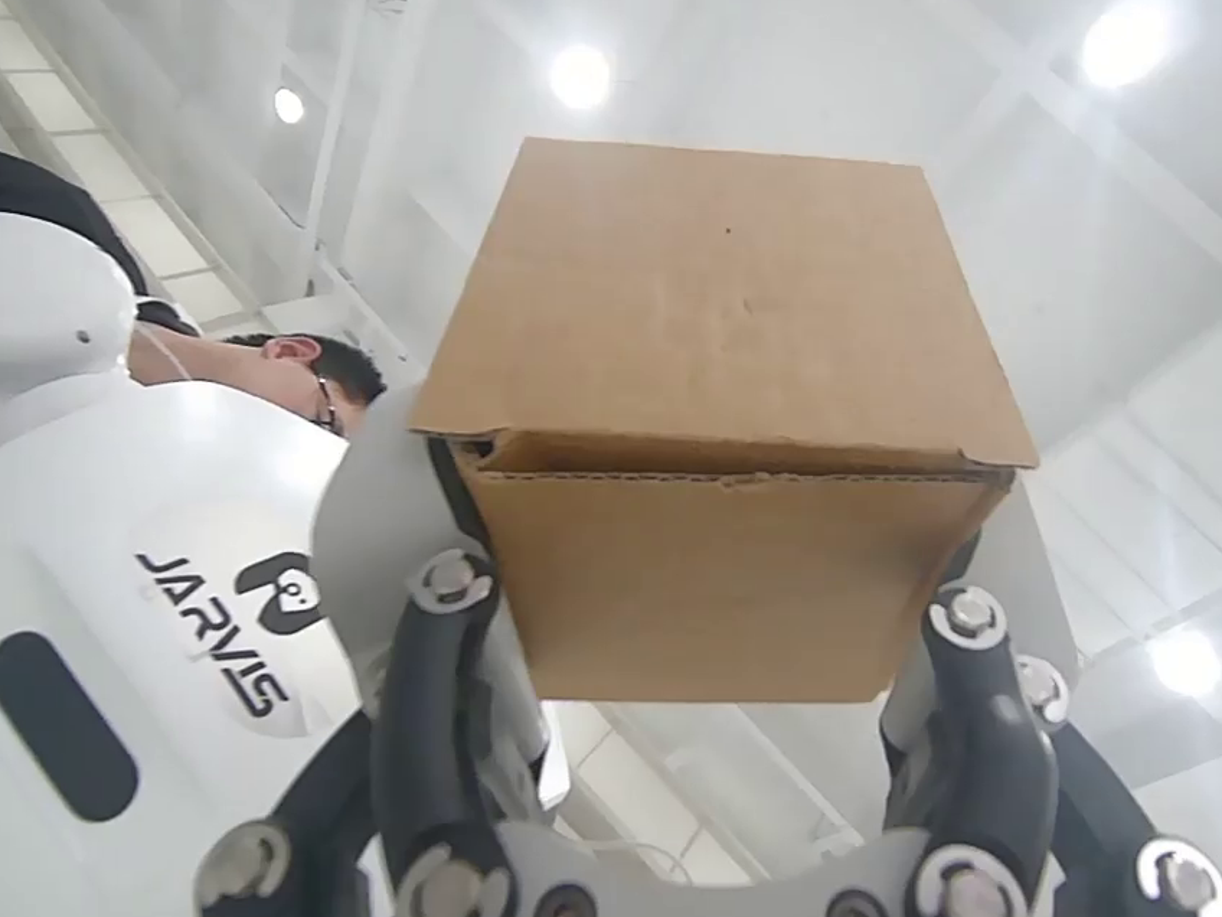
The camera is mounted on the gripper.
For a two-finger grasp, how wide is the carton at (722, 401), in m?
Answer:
0.082
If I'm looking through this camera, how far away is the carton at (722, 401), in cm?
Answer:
9.4
